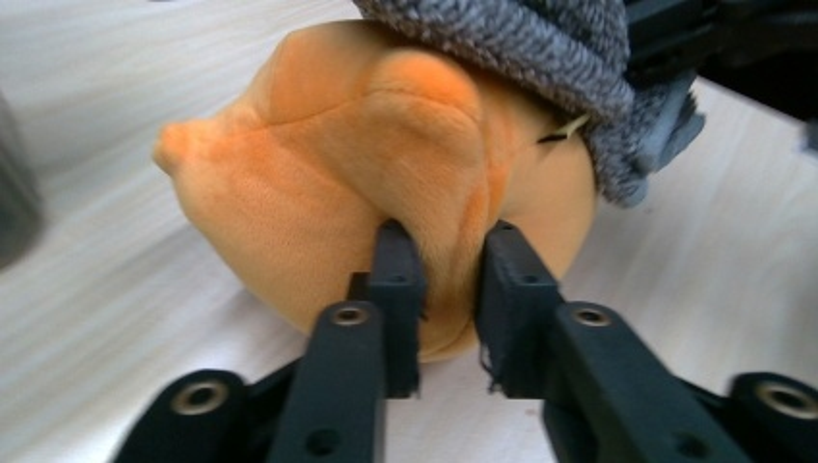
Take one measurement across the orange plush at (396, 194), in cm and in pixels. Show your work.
True size ≈ 7.2 cm
Edges: (280, 47), (473, 290)
Size in pixels = √((473 − 280)² + (290 − 47)²) = 310 px
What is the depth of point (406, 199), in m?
0.090
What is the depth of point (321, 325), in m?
0.068
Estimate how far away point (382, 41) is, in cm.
9.0
